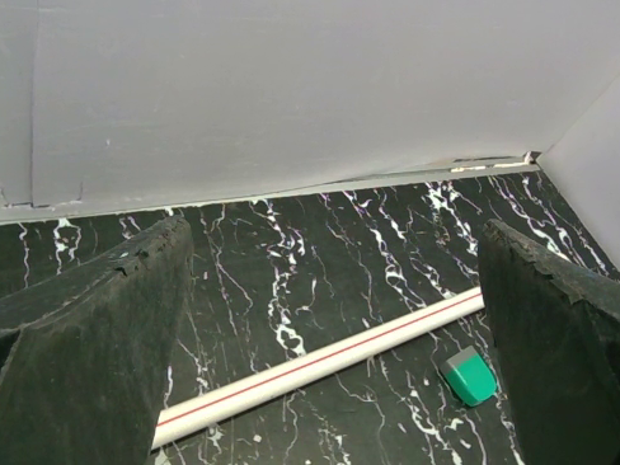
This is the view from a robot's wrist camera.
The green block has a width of 4.4 cm.
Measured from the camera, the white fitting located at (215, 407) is 45.4 cm away.
